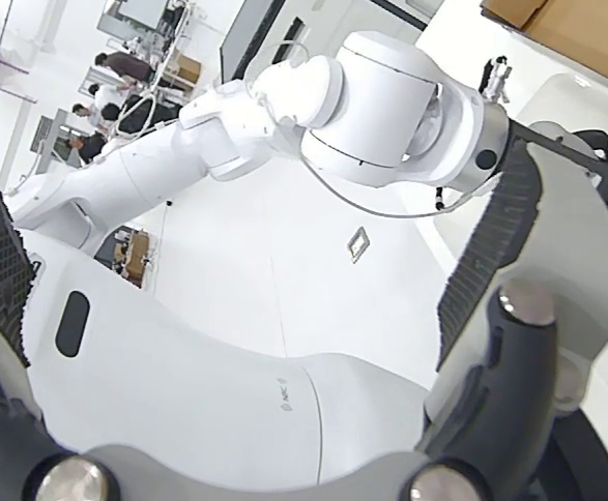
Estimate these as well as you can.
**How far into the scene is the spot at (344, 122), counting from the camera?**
It's roughly 33.7 centimeters from the lens.

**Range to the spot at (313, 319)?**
Roughly 283.4 centimeters from the viewpoint.

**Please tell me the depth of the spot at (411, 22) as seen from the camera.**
The spot at (411, 22) sits about 103.2 centimeters away.

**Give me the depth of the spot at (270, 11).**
It's roughly 95.3 centimeters from the lens.

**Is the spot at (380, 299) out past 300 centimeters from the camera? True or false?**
false

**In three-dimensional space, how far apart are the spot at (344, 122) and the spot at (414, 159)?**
About 6.8 centimeters apart.

